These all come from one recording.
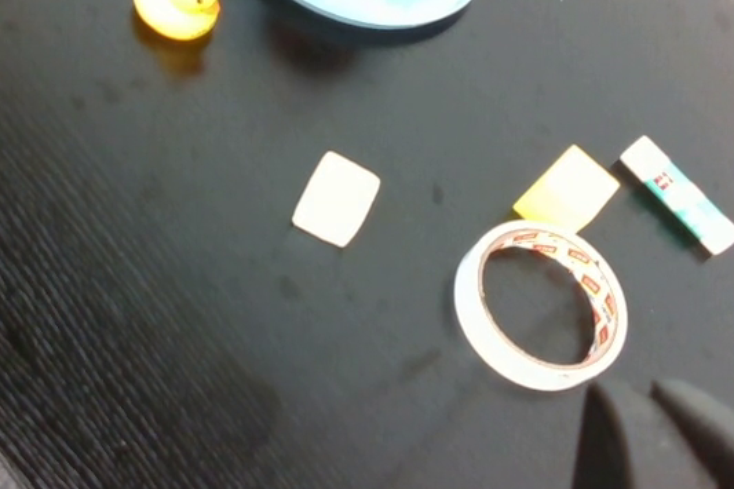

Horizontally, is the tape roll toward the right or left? right
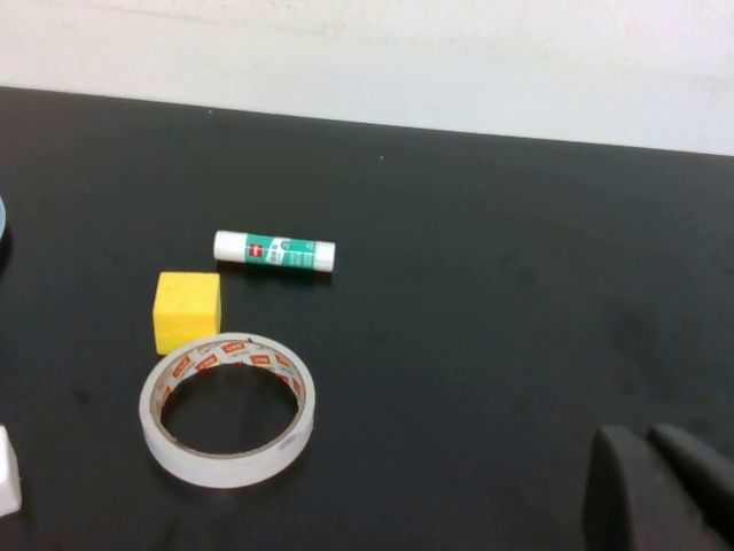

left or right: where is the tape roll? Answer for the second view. left
